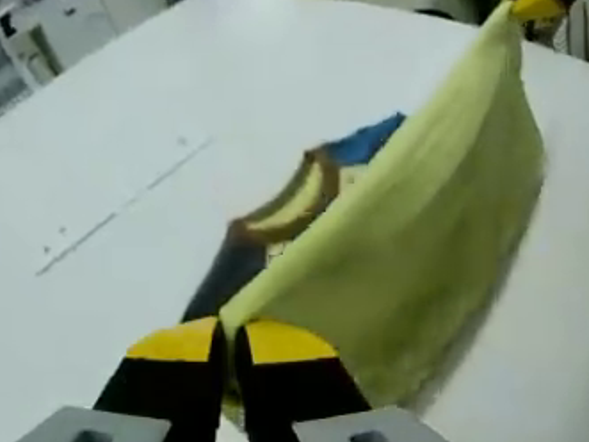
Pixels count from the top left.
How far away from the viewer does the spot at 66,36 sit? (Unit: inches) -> I'd say 67.2 inches.
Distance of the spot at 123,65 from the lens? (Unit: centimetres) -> 69.7 centimetres from the camera.
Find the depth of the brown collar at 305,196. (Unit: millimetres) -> It's 379 millimetres away.
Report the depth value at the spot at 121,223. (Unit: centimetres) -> 40.5 centimetres.
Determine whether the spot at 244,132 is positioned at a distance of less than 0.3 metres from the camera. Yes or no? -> No.
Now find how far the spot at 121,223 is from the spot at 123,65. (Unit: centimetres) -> Somewhere around 47.4 centimetres.
